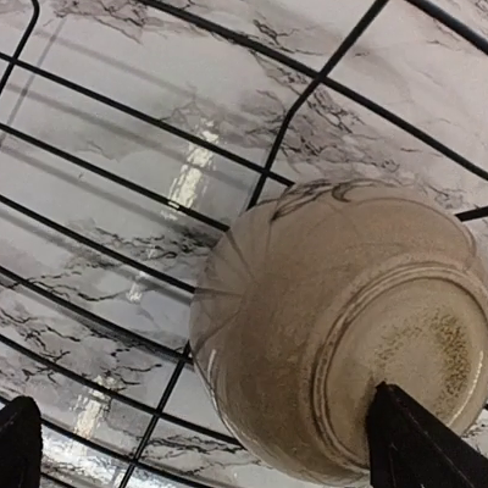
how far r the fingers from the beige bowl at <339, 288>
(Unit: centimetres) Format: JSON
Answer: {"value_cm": 4.6}
